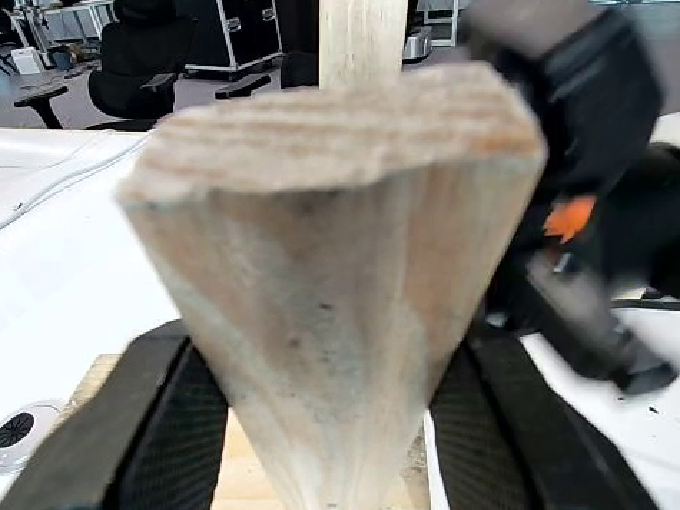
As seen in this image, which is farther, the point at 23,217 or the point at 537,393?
the point at 23,217

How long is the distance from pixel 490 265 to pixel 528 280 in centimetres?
6.6

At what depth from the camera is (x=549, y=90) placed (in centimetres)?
10.2

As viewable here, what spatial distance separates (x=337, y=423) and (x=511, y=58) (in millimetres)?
91

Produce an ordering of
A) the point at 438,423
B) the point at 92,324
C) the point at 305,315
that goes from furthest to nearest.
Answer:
the point at 92,324 → the point at 438,423 → the point at 305,315

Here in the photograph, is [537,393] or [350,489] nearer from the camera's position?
[537,393]

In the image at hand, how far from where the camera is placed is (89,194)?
51.2cm

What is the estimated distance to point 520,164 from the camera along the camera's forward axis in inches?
2.18

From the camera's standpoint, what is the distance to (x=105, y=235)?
0.435 metres

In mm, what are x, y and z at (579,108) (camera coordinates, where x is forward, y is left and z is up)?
(105, -54, 33)

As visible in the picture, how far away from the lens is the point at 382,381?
7.3 cm

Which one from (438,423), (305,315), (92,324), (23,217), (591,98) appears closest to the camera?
(305,315)

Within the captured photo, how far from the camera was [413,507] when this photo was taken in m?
0.139

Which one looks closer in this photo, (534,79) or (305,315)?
(305,315)

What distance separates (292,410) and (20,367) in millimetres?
316

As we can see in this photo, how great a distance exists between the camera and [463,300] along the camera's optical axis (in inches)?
2.56

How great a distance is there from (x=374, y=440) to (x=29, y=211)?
0.545m

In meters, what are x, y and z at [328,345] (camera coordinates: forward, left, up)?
(0.065, 0.002, -0.014)

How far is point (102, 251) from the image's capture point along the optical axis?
41.3 centimetres

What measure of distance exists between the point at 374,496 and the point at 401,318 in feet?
0.253

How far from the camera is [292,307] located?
0.060 meters

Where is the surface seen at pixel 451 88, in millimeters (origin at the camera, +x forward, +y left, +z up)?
(64, -16, 23)

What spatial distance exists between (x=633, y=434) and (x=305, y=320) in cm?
26.2
